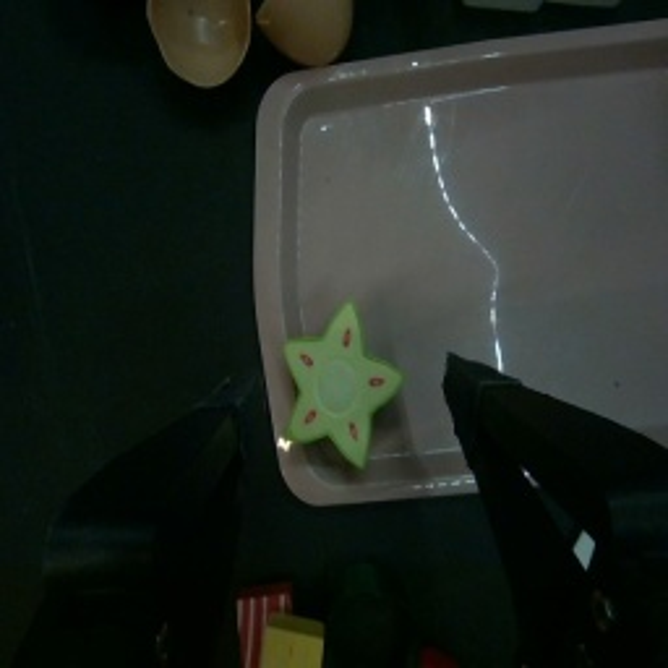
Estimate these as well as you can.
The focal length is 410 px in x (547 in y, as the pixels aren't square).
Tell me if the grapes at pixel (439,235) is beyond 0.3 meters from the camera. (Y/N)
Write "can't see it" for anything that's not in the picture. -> can't see it
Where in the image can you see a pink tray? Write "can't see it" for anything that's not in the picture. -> (520,183)
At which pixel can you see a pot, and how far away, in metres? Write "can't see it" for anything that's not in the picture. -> can't see it
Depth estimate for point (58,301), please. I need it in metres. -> Along the camera's viewing axis, point (58,301) is 0.239 meters out.
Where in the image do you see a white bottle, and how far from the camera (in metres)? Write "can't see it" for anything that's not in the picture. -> can't see it
